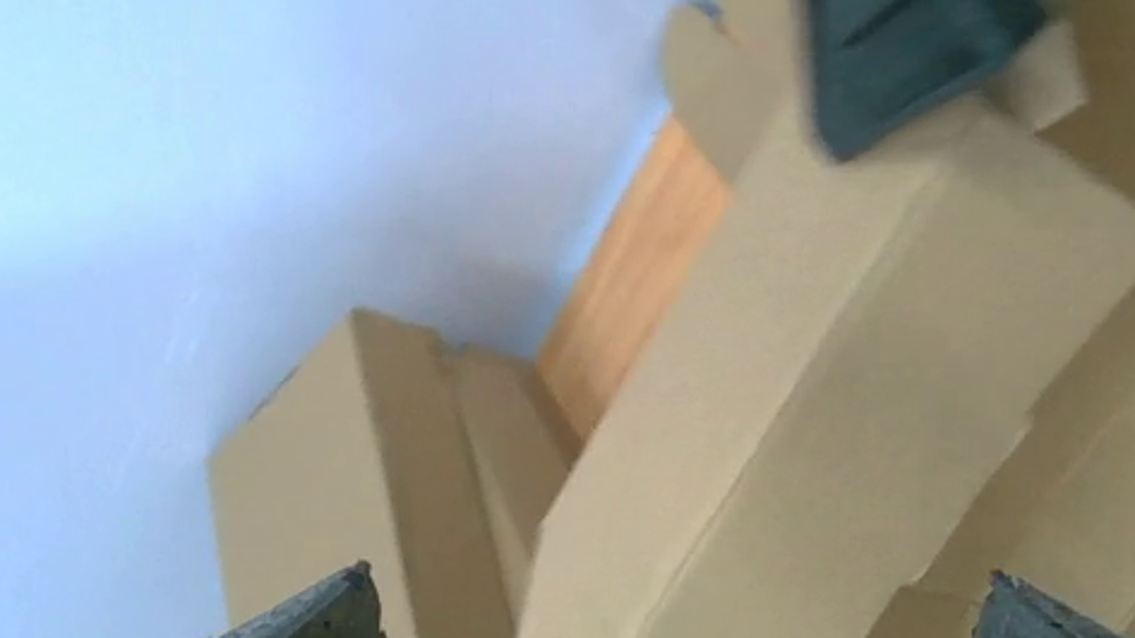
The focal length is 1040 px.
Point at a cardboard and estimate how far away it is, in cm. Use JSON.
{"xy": [905, 284], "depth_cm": 26.1}
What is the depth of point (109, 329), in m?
0.597
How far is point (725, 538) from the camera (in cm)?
28.8
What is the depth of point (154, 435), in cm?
65.4
